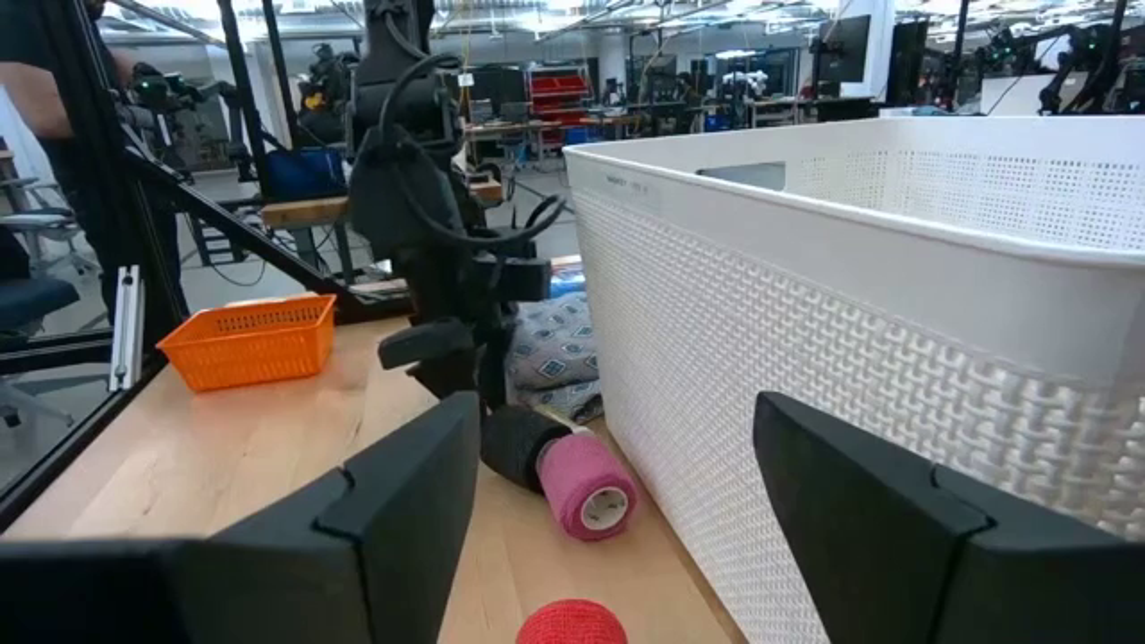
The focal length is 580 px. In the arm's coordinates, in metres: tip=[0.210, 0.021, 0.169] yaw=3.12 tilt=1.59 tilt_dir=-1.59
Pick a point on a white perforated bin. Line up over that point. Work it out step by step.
White perforated bin: at (859, 306)
Where the gripper would land: below the image
Gap right in the image ≈ 0.063 m
Gap up in the image ≈ 0.045 m
Image right, in the arm's axes = (cos(yaw), sin(yaw)) = (cos(3.12), sin(3.12)) = (-1.000, 0.022)
Image up, in the arm's axes = (-sin(yaw), cos(yaw)) = (-0.022, -1.000)
Move = gap right × image right + gap up × image up = 0.063 × (-1.000, 0.022) + 0.045 × (-0.022, -1.000) = (-0.064, -0.044) m
Goal = tip + move = (0.210, 0.021) + (-0.064, -0.044) = (0.146, -0.023) m
Length of the move = √((-0.064)² + (-0.044)²) = 0.078 m
Lined up before the move (within 0.02 m)? 0.078 ≥ 0.02, so no
